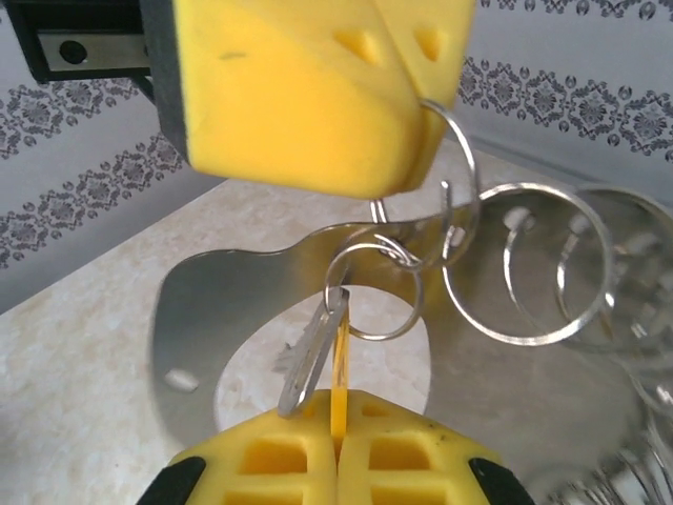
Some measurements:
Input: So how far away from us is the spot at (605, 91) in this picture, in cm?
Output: Close to 44.2 cm.
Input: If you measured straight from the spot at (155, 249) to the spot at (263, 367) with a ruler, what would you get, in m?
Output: About 0.302 m apart.
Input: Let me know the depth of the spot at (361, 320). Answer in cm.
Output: Somewhere near 43.1 cm.
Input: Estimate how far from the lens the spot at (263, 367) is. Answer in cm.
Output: The spot at (263, 367) sits about 42.1 cm away.
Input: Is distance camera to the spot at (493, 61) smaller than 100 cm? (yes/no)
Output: Yes.
